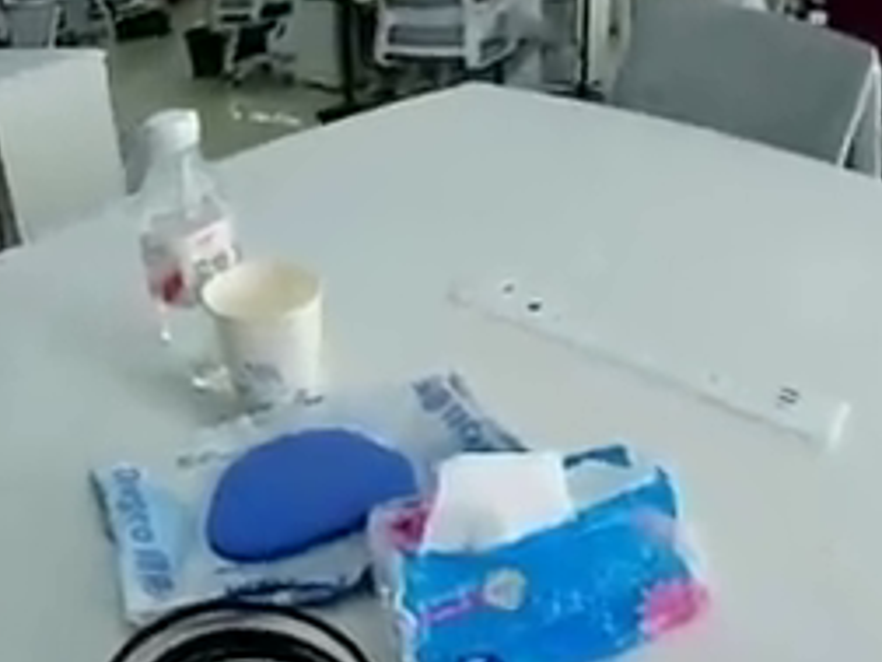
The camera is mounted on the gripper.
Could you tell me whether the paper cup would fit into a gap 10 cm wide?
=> Yep.
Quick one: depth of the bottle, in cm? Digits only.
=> 42.2
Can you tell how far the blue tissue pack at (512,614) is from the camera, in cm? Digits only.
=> 29.9
